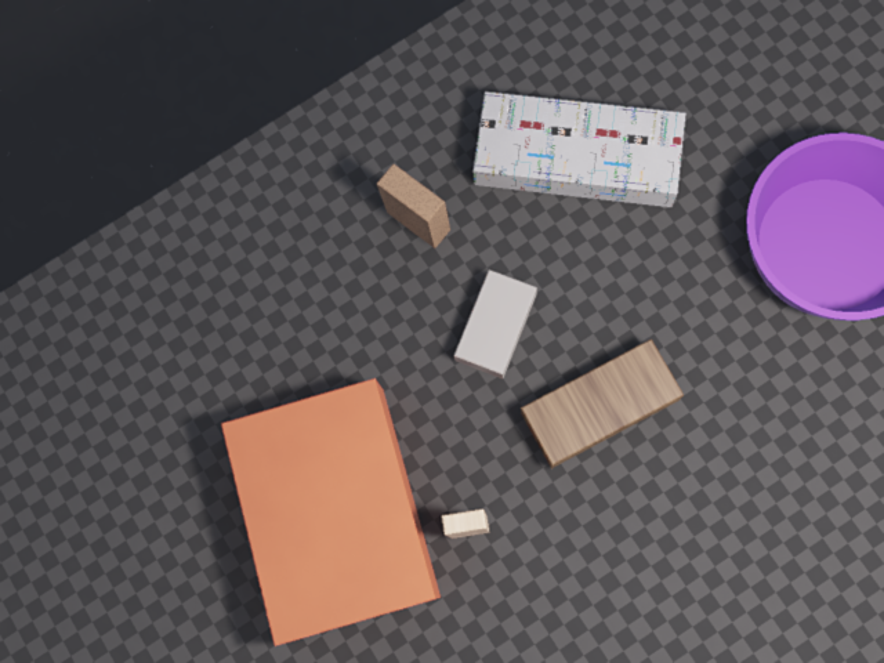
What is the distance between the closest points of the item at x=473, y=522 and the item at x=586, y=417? approx. 2.1 in
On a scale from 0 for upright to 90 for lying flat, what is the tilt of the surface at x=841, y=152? approx. 14 deg
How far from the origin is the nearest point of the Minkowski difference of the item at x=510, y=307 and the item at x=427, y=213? approx. 1.7 in
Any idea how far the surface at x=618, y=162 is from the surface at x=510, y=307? approx. 4.8 in
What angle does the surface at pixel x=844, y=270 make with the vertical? approx. 90 deg
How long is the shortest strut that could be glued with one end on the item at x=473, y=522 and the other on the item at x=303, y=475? approx. 0.7 in
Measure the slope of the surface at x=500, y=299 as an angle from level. approx. 0 deg
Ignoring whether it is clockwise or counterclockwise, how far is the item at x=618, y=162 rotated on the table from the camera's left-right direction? approx. 8 deg
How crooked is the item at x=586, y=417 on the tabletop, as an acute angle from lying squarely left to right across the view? approx. 28 deg
